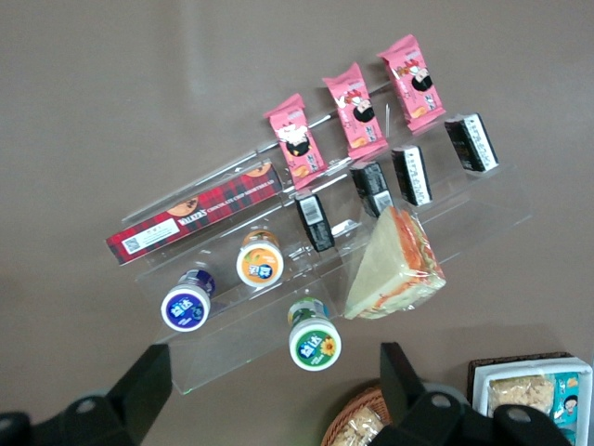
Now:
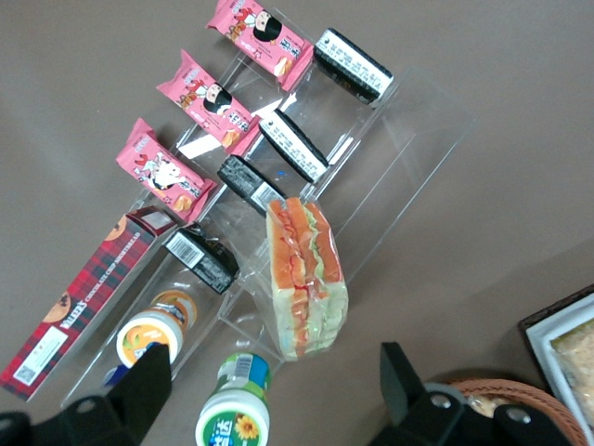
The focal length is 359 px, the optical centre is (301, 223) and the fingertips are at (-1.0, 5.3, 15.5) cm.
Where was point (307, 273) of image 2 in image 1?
[421, 266]
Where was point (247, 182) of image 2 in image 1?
[376, 185]
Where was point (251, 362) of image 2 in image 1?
[322, 307]
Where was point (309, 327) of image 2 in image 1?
[390, 299]
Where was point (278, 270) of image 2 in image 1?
[409, 257]
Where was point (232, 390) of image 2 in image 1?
[324, 320]
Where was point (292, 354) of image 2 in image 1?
[355, 313]
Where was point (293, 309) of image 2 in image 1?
[403, 284]
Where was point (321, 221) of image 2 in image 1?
[424, 236]
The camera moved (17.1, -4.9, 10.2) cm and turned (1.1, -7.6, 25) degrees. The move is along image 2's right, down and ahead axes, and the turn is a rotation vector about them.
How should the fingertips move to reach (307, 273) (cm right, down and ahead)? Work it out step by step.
Same point in image 1: (421, 266)
Lens distortion: small
Without the rotation = (421, 266) rotated by (-1.1, 7.6, -25) degrees = (485, 207)
Parallax in x = 485 - 307 = 178 px
Pixels from centre = 485 - 301 = 184 px
Depth = (focal length * move right - pixels from centre * move ahead) / parallax = (359 * 17.1 - 184 * 10.2) / 178 = (6138.9 - 1876.8) / 178 = 4262.1 / 178 = 23.9 cm
Right of the camera = (x - centre x) * depth / focal length = (307 - 301) * 23.9 / 359 = 0.4 cm
Down from the camera = (y - centre y) * depth / focal length = (273 - 223) * 23.9 / 359 = 3.3 cm
Offset = (right, down, depth) - fingertips = (0.4, 3.3, 23.9) - (-1.0, 5.3, 15.5) = (1.4, -2.0, 8.4) cm
Between the fingers? no
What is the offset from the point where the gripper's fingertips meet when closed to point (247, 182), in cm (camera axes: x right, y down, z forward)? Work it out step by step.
Same point in image 1: (376, 185)
Lens distortion: small
Without the rotation = (376, 185) rotated by (-1.1, 7.6, -25) degrees = (403, 151)
Parallax in x = 403 - 247 = 156 px
Pixels from centre = 403 - 301 = 102 px
Depth = (focal length * move right - pixels from centre * move ahead) / parallax = (359 * 17.1 - 102 * 10.2) / 156 = (6138.9 - 1040.4) / 156 = 5098.5 / 156 = 32.7 cm
Right of the camera = (x - centre x) * depth / focal length = (247 - 301) * 32.7 / 359 = -4.9 cm
Down from the camera = (y - centre y) * depth / focal length = (182 - 223) * 32.7 / 359 = -3.7 cm
Offset = (right, down, depth) - fingertips = (-4.9, -3.7, 32.7) - (-1.0, 5.3, 15.5) = (-3.9, -9.0, 17.2) cm
Between the fingers? no
